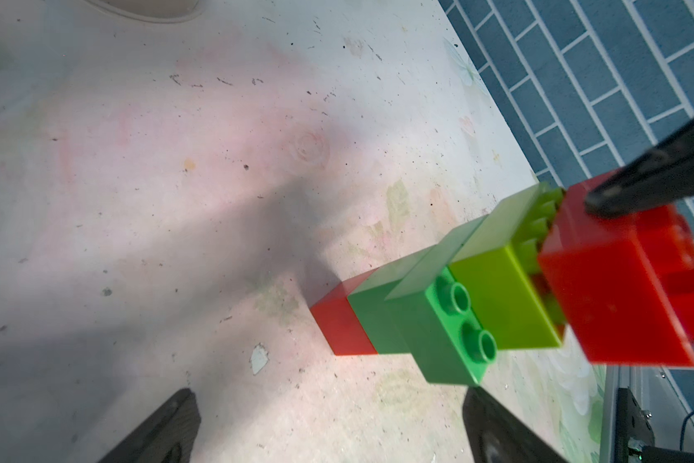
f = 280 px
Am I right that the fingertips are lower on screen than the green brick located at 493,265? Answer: yes
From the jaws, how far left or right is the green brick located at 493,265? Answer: right by 4.6 cm
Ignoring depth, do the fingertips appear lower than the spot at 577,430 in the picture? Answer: no
